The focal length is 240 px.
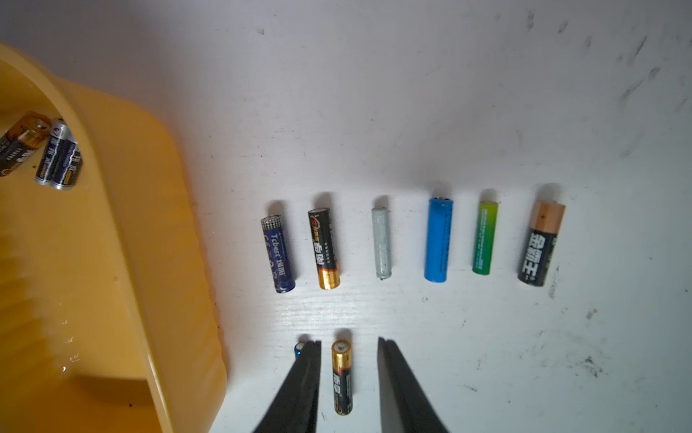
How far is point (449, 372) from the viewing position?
176 mm

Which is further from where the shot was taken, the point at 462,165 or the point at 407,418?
the point at 462,165

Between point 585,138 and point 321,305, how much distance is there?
0.190 meters

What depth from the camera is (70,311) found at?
0.186 m

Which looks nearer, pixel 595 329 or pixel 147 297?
pixel 147 297

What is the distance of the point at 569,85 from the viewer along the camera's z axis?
0.136 metres

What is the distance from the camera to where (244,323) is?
0.180 meters

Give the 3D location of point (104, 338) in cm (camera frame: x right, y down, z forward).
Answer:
(-18.8, 9.0, 18.9)

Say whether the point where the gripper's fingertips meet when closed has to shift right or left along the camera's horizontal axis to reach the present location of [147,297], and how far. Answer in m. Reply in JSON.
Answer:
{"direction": "left", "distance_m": 0.097}

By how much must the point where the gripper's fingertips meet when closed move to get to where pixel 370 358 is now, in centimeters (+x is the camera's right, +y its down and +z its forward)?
(1.8, 4.8, 8.3)

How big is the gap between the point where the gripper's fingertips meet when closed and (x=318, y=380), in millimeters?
30

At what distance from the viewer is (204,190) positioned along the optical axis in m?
0.162

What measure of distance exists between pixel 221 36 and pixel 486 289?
0.222 m

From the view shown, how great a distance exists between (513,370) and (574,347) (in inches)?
1.68

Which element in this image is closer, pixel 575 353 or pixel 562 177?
pixel 562 177

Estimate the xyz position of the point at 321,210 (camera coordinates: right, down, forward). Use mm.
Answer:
(-15, -2, 148)

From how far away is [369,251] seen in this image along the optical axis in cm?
16.3

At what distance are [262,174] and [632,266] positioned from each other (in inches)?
9.52

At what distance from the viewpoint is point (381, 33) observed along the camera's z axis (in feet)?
0.452

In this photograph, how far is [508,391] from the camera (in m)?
0.176

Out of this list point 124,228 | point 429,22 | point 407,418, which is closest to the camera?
point 407,418

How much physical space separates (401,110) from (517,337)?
0.163 m

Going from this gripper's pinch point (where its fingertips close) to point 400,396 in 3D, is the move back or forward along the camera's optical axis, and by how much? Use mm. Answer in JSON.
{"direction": "back", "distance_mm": 29}

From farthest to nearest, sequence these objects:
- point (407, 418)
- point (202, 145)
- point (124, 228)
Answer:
point (202, 145)
point (124, 228)
point (407, 418)

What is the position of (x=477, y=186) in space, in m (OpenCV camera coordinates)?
(0.081, -0.016, 0.150)

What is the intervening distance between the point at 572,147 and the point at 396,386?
0.162 m

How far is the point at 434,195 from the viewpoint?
153 mm
